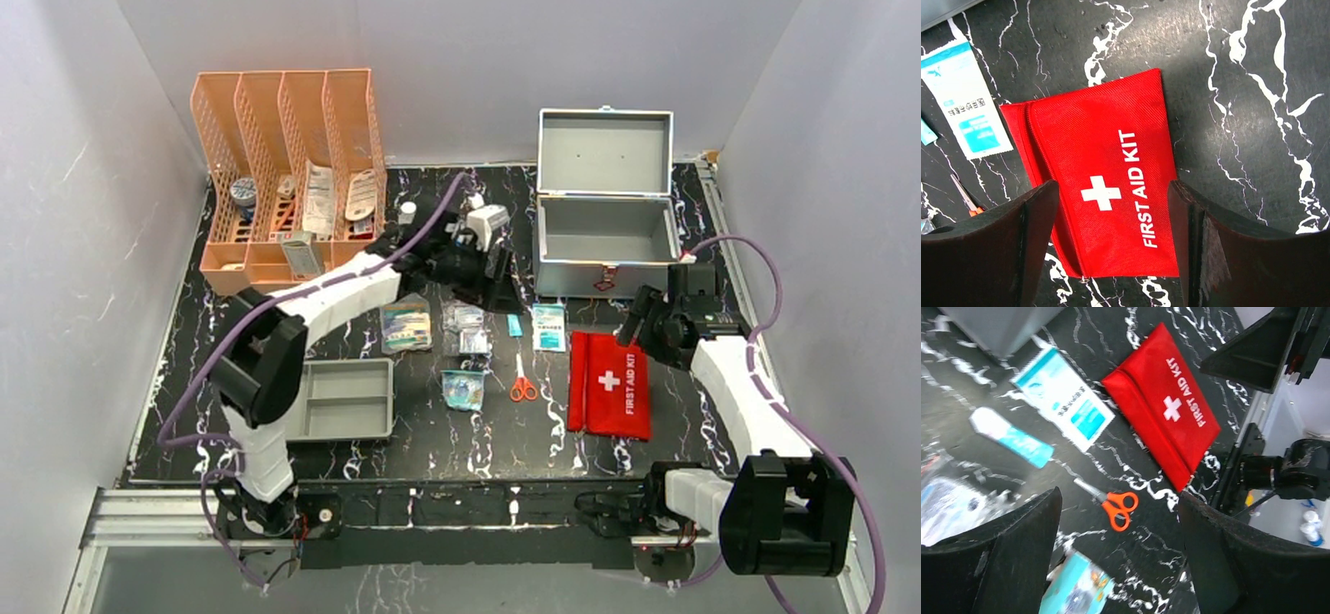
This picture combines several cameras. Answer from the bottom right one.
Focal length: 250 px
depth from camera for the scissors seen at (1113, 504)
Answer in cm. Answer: The scissors seen at (1113, 504) sits about 29.8cm away.
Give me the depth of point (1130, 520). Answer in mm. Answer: Estimated at 316mm.
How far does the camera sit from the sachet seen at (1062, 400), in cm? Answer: It's 25.8cm away.
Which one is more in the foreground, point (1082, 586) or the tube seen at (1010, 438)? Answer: The tube seen at (1010, 438) is closest.
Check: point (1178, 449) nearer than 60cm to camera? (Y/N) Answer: Y
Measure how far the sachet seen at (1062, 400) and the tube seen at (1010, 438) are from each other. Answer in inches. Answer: Roughly 2.6in in a straight line.
